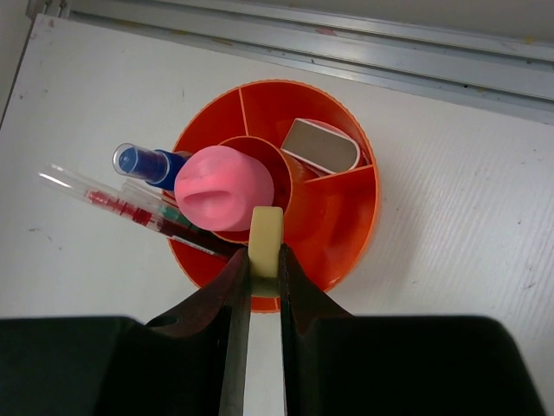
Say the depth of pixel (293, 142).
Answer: around 9.8 inches
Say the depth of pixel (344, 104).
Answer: around 11.8 inches
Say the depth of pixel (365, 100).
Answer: around 11.6 inches
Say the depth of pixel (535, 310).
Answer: around 9.5 inches
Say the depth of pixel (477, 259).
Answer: around 10.1 inches
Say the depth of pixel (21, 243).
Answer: around 16.6 inches
